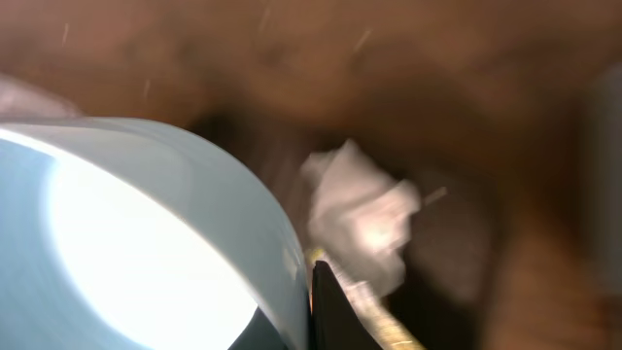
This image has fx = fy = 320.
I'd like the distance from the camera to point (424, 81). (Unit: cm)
27.6 cm

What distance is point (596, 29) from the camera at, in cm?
24.9 cm

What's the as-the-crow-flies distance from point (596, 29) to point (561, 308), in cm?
21.7 cm

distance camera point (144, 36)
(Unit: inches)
15.2 in

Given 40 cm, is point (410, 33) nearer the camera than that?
yes

